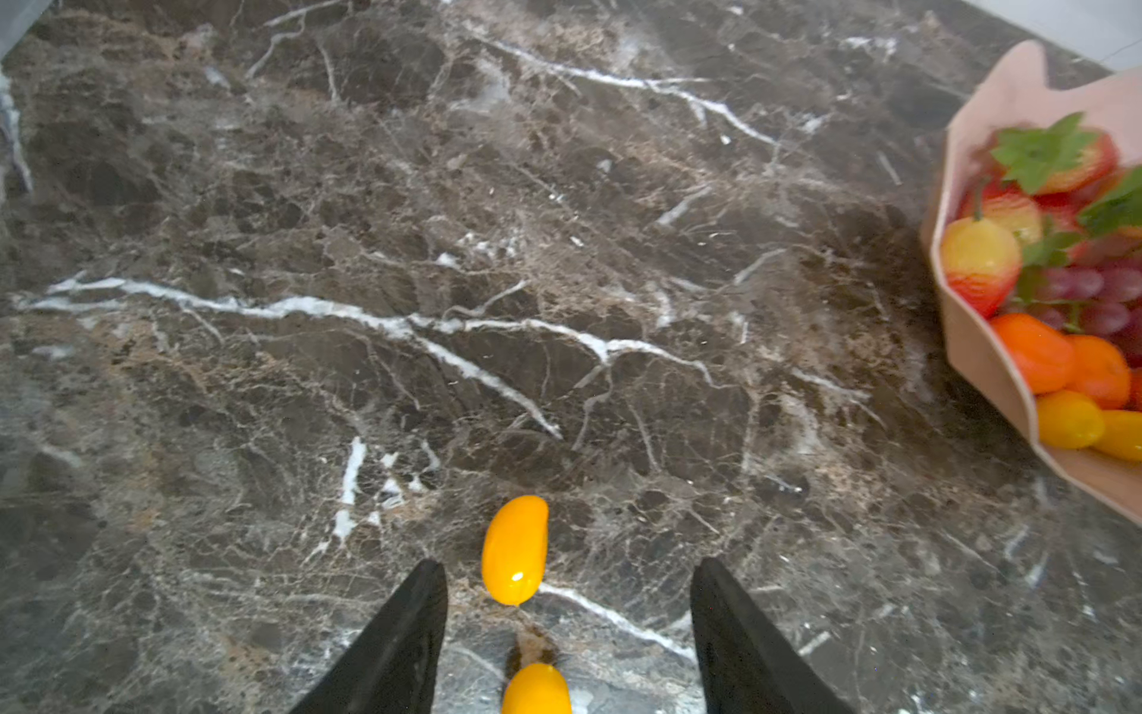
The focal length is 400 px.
the small oval yellow fruit at [537, 692] is the destination; in depth from the camera, the pale pink fruit bowl at [1013, 97] goes closer
the on-screen vertical direction for getting the small oval yellow-orange fruit at [513, 563] to the small oval yellow fruit at [537, 692] is down
Measured against the pale pink fruit bowl at [1013, 97], the small oval yellow fruit at [537, 692] falls to the left in the image.
Since the pale pink fruit bowl at [1013, 97] won't move, the small oval yellow-orange fruit at [513, 563] must go to the right in the image to meet it.
Considering only the image's vertical axis, the way the pale pink fruit bowl at [1013, 97] lies from the small oval yellow fruit at [537, 692] is up.
